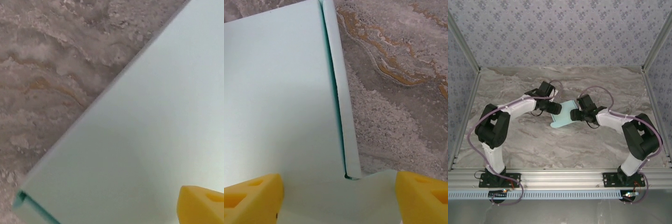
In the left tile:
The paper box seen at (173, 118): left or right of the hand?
right
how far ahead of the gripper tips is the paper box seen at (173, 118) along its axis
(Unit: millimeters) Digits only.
26
